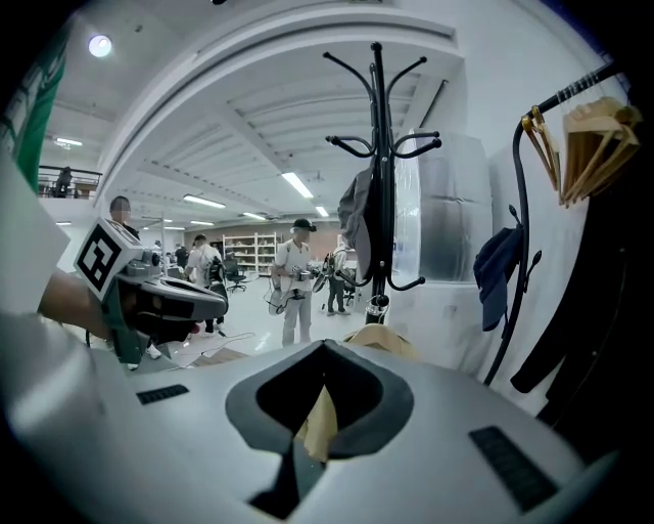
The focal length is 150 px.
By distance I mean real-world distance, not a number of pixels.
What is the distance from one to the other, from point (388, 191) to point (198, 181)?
12.510 ft

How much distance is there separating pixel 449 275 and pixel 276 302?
1682 mm

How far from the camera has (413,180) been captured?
0.567 m

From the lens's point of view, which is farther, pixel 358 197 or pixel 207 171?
pixel 207 171

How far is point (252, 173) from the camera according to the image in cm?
252.4

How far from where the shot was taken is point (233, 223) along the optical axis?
177.07 inches

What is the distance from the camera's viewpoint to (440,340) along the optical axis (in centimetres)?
50.6

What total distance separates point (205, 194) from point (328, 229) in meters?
3.205

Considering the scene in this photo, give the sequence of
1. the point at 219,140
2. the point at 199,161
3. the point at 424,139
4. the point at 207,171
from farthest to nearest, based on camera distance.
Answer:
the point at 207,171 > the point at 199,161 > the point at 219,140 > the point at 424,139

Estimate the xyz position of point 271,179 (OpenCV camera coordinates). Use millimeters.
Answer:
(-1151, -1740, 2836)

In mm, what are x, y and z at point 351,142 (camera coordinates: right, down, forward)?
(326, -1660, 1773)

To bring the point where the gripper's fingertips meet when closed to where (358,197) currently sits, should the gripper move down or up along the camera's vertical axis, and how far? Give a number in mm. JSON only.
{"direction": "up", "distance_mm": 209}

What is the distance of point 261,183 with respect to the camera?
9.803 ft

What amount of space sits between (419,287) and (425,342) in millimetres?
238

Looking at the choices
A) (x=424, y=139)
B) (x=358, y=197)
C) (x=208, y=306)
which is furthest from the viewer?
(x=424, y=139)

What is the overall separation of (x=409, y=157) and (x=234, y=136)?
2311 mm

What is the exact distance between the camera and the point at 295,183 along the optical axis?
239.5 centimetres

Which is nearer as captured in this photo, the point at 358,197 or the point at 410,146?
the point at 358,197

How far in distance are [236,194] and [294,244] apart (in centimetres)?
312.5

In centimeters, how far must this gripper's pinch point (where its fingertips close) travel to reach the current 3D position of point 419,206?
62.4

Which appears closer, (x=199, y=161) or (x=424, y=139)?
(x=424, y=139)

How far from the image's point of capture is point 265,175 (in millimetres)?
2662

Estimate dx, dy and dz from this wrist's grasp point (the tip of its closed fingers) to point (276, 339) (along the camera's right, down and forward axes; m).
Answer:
(-0.779, 1.112, 2.073)

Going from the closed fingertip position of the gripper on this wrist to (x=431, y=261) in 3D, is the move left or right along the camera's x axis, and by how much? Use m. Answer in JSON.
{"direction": "right", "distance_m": 0.419}

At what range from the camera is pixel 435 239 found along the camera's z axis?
20.60 inches

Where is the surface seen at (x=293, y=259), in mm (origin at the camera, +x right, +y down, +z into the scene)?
(-364, -49, 1652)

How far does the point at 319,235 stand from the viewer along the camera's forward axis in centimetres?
417.1
